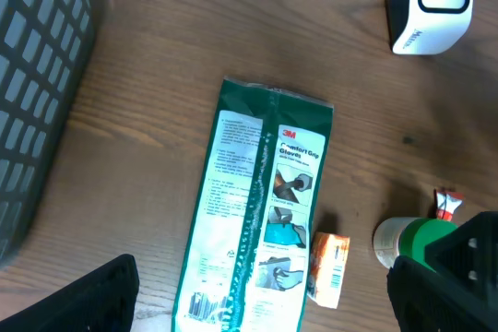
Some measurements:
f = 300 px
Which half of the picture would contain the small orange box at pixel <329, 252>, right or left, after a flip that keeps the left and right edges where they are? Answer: Right.
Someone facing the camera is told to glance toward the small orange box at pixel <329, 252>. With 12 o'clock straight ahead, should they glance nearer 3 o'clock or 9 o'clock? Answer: 9 o'clock.
